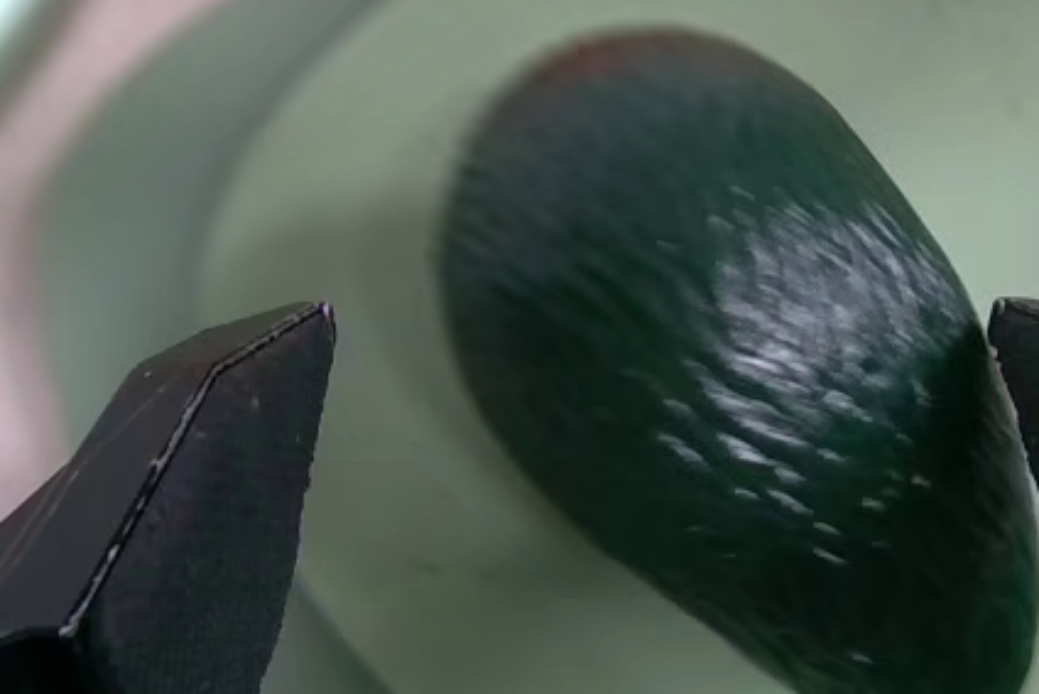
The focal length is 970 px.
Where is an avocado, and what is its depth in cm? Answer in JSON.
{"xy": [738, 393], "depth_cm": 9.2}
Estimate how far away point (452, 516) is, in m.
0.13
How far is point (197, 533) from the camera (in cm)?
6.9
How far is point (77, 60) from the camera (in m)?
0.16
